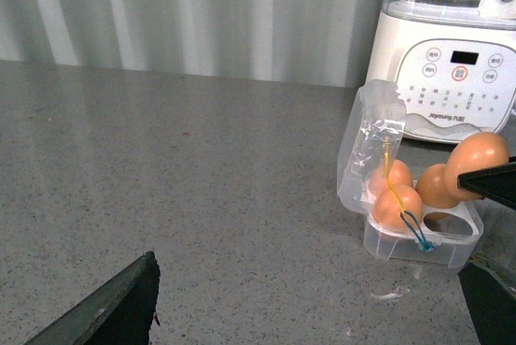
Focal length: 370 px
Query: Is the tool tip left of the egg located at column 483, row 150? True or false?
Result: true
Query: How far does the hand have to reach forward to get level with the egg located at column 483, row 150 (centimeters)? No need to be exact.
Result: 19 centimeters
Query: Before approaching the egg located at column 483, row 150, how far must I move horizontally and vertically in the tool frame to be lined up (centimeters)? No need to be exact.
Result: right by 15 centimeters, down by 5 centimeters
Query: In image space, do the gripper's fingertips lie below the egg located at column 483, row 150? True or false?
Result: true
